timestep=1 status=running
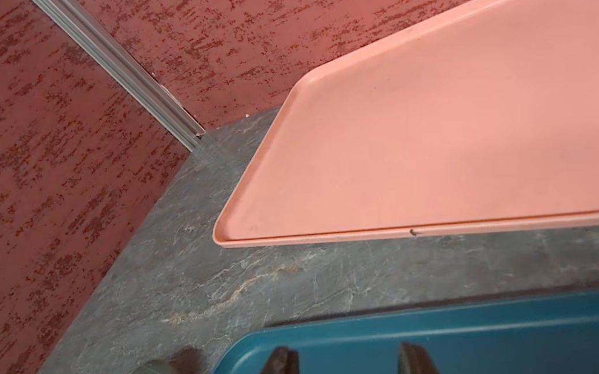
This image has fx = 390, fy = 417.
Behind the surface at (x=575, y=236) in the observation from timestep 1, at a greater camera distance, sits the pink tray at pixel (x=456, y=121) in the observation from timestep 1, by 11 cm.
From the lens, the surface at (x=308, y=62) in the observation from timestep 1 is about 53 cm away.
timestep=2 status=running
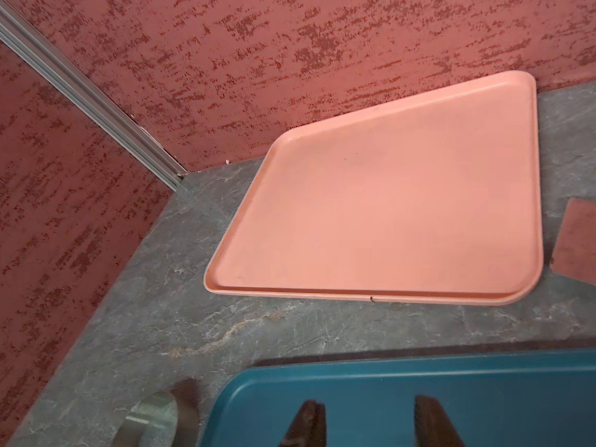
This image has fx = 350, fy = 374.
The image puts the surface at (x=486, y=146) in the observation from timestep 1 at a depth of 27 cm.
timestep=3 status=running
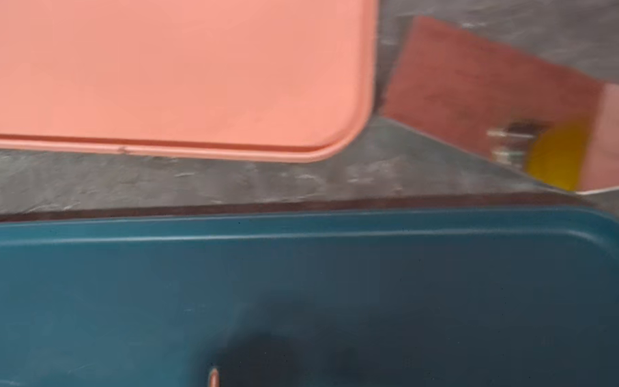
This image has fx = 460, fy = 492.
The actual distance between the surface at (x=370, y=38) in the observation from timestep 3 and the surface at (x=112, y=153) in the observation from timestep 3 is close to 16 cm.
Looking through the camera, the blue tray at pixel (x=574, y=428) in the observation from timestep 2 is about 18 cm away.
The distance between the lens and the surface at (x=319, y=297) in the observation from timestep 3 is 23 cm.
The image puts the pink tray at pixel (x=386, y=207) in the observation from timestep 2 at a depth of 37 cm.
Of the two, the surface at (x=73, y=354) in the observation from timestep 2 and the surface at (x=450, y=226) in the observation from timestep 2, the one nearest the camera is the surface at (x=450, y=226) in the observation from timestep 2.
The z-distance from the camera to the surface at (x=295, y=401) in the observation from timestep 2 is 30 cm.
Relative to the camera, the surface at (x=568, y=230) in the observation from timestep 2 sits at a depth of 22 cm.
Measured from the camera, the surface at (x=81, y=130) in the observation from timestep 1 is 65 cm away.
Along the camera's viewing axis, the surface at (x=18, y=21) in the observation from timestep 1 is 60 cm out.
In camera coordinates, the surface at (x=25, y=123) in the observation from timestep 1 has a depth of 60 cm.
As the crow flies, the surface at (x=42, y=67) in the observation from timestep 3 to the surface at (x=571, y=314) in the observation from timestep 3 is 33 cm.
